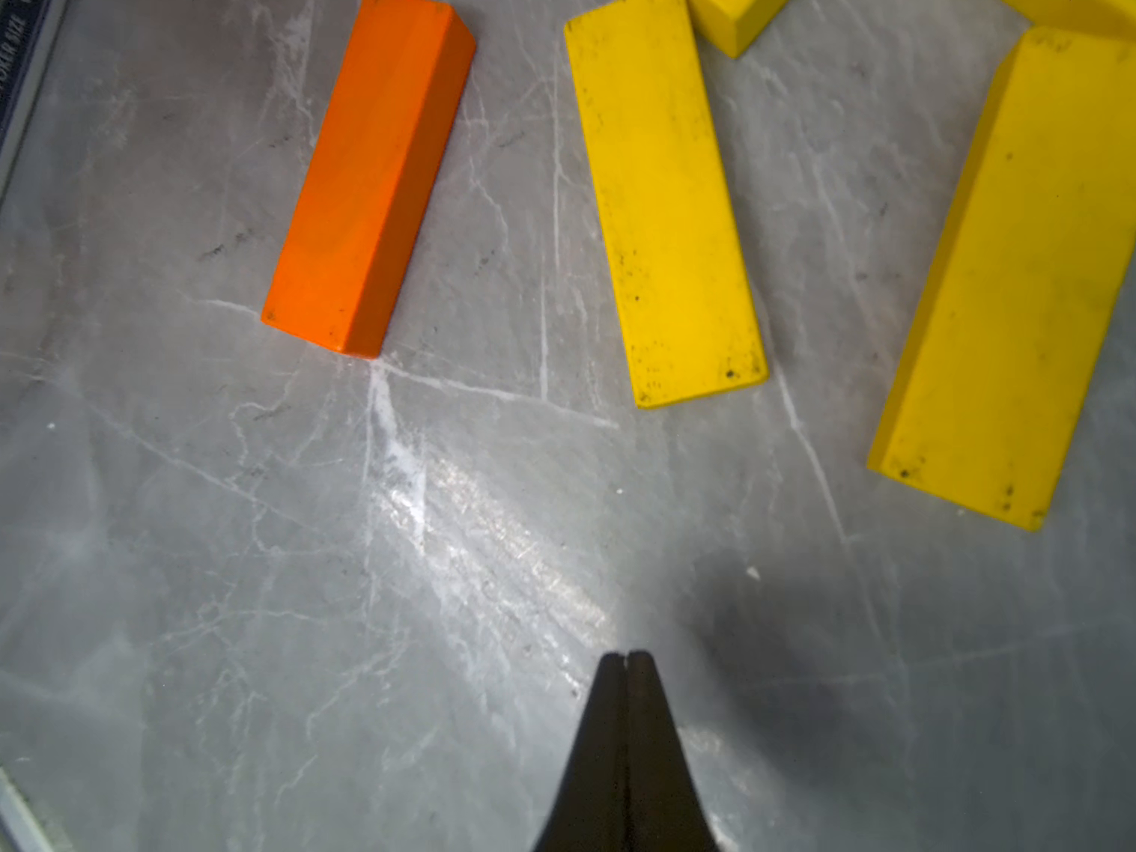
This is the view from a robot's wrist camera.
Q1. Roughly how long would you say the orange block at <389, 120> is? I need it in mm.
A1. approximately 89 mm

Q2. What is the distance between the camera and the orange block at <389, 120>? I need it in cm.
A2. approximately 13.3 cm

